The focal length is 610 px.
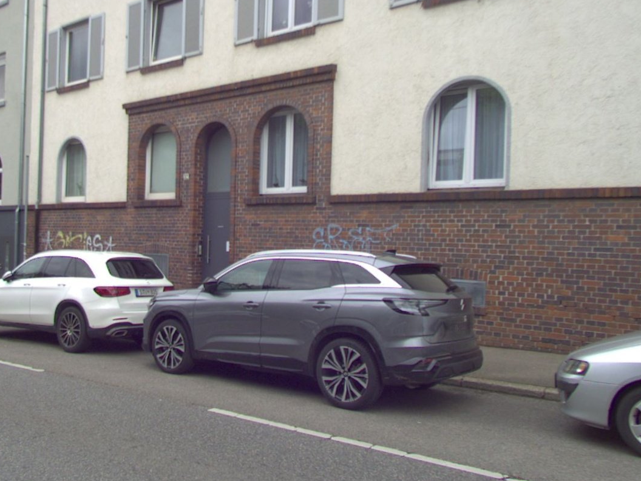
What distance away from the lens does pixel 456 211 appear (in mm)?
10278

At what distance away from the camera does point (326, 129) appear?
11.5 m

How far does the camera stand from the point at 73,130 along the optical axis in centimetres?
1568

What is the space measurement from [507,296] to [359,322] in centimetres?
425

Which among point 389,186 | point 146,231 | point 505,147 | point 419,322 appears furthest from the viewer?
point 146,231

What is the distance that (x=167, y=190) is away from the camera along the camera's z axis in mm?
14119

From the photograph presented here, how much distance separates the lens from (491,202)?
999cm

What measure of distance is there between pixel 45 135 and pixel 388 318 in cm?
1382

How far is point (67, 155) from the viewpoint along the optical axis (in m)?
16.3

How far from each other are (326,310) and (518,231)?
14.8 feet

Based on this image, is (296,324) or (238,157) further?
(238,157)

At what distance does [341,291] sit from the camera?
6621 mm

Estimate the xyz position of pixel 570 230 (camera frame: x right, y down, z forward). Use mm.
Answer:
(3496, -141, 9448)

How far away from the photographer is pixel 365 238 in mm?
11052

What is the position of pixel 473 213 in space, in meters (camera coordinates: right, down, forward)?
(2.35, -0.42, 10.17)

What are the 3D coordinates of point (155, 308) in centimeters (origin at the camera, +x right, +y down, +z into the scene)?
(-219, 88, 787)

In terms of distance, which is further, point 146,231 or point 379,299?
point 146,231

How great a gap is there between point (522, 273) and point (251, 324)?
4705mm

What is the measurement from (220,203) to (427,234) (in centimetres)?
489

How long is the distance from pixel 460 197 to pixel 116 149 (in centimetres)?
872

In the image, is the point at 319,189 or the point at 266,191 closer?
the point at 319,189

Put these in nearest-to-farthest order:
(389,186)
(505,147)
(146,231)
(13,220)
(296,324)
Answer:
(296,324), (505,147), (389,186), (146,231), (13,220)

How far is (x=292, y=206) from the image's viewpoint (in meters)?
11.9
